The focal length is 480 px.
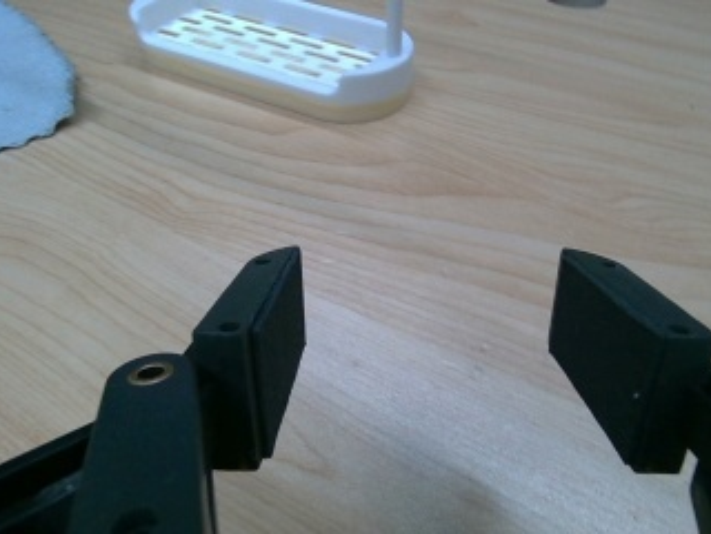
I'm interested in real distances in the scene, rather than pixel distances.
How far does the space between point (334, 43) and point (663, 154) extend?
181 millimetres

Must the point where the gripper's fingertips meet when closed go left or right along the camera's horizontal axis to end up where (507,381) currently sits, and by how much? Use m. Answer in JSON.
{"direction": "right", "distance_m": 0.031}

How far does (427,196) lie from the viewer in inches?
7.98

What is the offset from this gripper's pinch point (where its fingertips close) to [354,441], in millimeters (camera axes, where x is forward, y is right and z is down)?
(26, -17, 43)

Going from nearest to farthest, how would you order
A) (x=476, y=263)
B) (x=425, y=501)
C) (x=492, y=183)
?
(x=425, y=501) < (x=476, y=263) < (x=492, y=183)

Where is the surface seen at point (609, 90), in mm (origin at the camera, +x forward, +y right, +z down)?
(258, 142, -98)

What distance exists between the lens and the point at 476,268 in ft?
0.581

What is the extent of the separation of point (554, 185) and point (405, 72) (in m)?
0.093

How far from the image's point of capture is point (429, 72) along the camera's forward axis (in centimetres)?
27.3

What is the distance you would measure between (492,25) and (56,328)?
0.302m

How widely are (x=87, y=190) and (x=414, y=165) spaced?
14.0 centimetres

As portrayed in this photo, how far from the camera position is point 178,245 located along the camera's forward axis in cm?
18.8

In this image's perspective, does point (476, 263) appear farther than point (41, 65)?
No

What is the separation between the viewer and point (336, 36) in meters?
0.272

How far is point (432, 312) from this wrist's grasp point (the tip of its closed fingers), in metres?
0.055

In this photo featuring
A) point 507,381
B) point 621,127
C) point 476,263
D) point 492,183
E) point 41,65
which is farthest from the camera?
point 41,65

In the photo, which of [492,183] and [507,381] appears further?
[492,183]

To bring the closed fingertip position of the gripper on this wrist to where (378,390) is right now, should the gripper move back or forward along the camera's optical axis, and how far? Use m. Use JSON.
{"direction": "forward", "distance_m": 0.036}

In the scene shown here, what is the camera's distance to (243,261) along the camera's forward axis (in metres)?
0.182

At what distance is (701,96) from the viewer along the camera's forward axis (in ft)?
0.833

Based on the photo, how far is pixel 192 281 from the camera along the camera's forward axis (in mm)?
176

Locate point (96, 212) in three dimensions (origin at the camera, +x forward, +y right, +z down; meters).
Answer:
(0.202, -0.104, -0.022)

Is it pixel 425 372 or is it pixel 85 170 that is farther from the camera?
pixel 85 170

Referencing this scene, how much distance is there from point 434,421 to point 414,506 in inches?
0.94

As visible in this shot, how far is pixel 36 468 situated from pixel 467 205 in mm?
168

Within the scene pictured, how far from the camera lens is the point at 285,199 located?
0.667 feet

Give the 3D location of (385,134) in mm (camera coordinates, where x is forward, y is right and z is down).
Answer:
(232, 15, -64)
